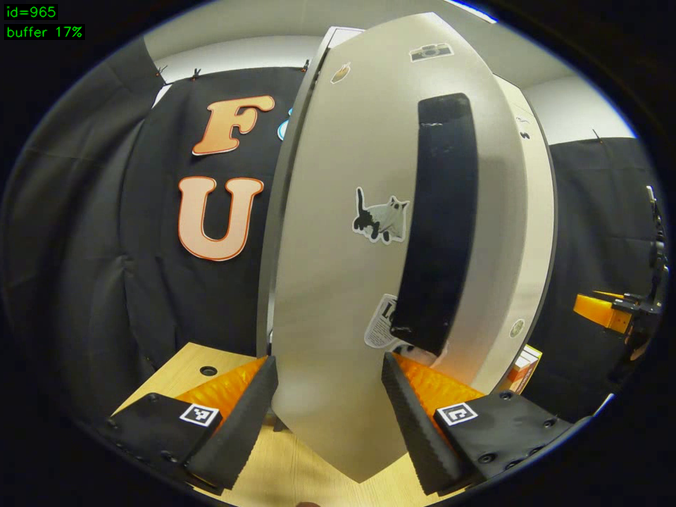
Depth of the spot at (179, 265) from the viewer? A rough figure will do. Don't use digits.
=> sixty-six centimetres
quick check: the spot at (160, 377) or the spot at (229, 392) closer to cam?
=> the spot at (229, 392)
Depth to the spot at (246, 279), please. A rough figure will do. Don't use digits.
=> sixty-nine centimetres
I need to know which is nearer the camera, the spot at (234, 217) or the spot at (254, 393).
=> the spot at (254, 393)
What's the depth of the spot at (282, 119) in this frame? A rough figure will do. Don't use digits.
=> sixty-seven centimetres
